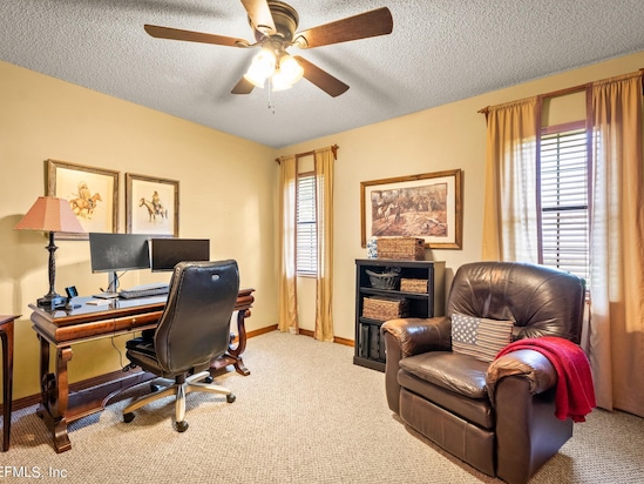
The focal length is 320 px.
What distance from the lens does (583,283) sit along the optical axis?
218 cm

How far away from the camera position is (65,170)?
104 inches

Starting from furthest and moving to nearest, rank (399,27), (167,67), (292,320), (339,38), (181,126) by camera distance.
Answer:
(292,320) > (181,126) > (167,67) > (399,27) > (339,38)

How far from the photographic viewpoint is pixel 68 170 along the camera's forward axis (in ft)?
8.76

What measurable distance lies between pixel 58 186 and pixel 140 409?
6.33ft

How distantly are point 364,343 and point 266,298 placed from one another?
169cm

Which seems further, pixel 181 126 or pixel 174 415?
pixel 181 126

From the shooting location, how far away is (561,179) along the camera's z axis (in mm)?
2693

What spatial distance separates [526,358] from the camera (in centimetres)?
166

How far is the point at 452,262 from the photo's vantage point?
3240mm

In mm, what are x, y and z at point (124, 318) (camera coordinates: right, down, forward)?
(-1372, 534, 2184)

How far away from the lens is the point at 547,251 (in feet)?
8.96

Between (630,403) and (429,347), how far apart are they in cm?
152

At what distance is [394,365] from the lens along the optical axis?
2283 millimetres

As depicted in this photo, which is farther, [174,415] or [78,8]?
[174,415]

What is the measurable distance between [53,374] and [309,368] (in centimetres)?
207

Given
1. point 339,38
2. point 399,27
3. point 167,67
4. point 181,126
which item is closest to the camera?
point 339,38

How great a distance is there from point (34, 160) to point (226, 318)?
2.02 metres

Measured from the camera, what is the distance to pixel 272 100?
3.10 metres

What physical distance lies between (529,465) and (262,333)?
3.33 m

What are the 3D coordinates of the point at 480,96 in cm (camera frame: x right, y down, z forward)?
(148, -136, 306)

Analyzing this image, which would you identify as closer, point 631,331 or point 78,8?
point 78,8

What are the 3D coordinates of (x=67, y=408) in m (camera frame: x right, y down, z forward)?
(-1.78, 1.16, 2.18)
